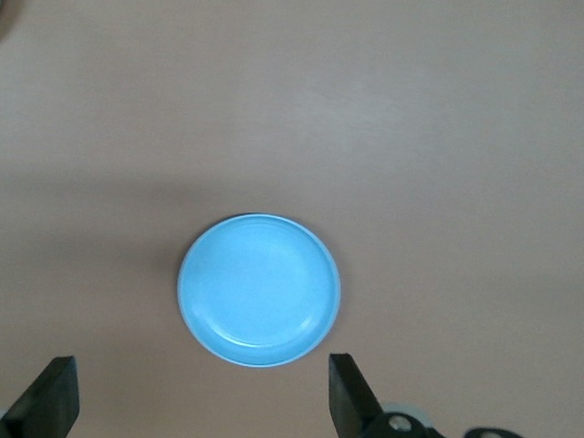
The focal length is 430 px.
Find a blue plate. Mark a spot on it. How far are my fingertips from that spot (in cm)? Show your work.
Where the fingertips would meet: pixel (204, 361), depth ≈ 16.4 cm
Blue plate: pixel (258, 278), depth ≈ 54.7 cm
Ahead = object depth - fingertip depth = 54.7 - 16.4 = 38.3 cm
Right of the fingertips ≈ 4.3 cm
Down from the fingertips ≈ 3.3 cm
Distance = sqrt(ahead^2 + right^2 + down^2) = sqrt(38.3^2 + 4.3^2 + 3.3^2) = 38.7 cm
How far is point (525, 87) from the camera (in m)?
0.501
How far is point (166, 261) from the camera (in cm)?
55.8
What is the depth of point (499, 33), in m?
0.496
